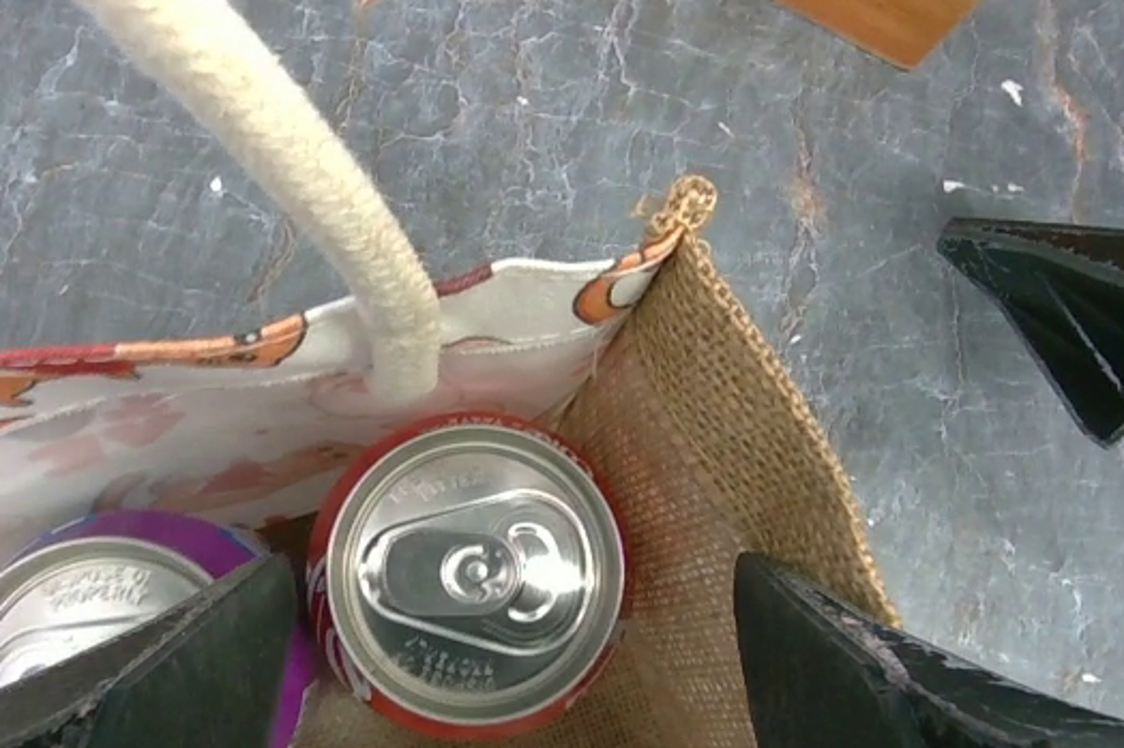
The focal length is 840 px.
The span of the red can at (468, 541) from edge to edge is 5.7 centimetres.
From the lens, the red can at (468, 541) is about 15.0 centimetres away.
